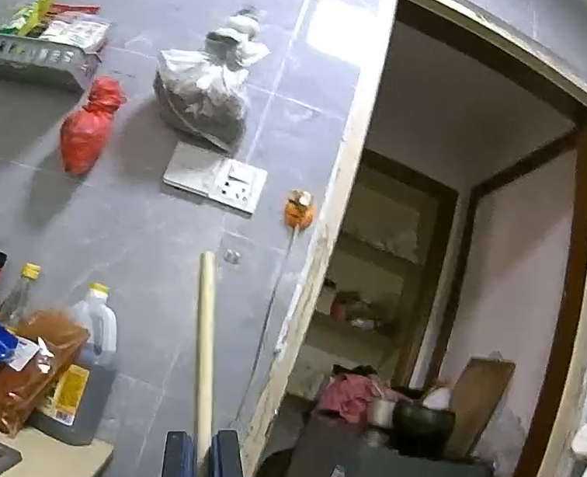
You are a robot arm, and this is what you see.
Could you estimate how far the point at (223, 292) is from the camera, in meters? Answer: 0.814 m
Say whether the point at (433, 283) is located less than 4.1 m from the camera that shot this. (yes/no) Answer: yes
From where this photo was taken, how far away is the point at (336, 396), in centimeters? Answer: 185.6 cm
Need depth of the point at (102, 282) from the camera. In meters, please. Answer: 0.771 m
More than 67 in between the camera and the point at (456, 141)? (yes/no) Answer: yes
